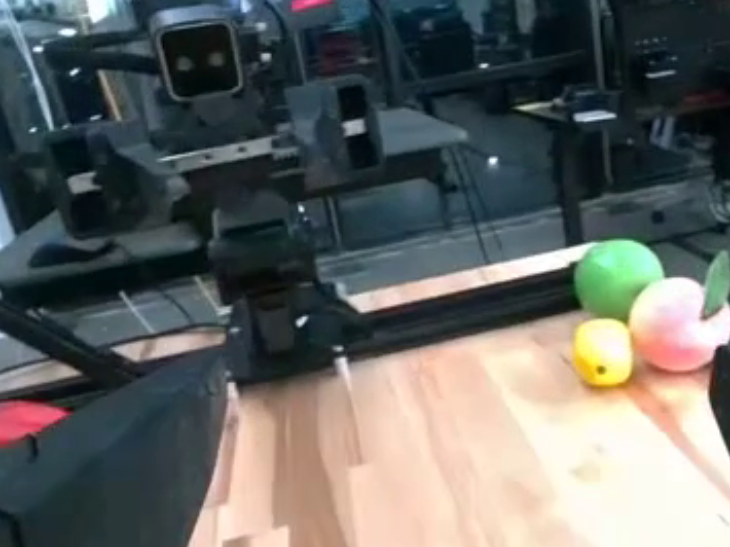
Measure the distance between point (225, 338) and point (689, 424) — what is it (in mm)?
451

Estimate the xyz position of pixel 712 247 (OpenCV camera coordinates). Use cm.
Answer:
(158.0, -11.7, 289.8)

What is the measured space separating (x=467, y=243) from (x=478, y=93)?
2.663 feet

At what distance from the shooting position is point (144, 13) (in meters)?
0.434

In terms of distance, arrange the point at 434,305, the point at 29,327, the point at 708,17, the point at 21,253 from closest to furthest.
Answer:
the point at 29,327
the point at 434,305
the point at 21,253
the point at 708,17

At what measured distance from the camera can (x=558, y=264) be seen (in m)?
0.776

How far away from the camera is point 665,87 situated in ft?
7.087

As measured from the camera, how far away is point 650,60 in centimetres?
212.6

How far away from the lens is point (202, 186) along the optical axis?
1.262 feet

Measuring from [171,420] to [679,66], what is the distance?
243.6 centimetres

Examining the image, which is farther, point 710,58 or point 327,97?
point 710,58

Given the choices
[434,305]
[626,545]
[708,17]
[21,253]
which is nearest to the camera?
[626,545]

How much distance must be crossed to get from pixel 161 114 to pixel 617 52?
2135 mm

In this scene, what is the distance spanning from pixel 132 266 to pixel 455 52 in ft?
9.431

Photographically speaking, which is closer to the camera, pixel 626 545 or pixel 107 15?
pixel 626 545

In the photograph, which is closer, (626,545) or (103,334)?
(626,545)

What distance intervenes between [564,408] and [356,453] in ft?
0.539

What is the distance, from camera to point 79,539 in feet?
0.230

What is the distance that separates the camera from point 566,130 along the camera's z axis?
2.416 m

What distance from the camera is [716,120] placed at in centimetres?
249.9

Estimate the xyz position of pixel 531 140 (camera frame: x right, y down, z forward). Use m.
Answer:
(0.919, -0.729, 3.581)

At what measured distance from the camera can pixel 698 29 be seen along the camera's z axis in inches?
83.52

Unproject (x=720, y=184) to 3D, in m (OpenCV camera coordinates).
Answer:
(1.644, -0.413, 2.934)
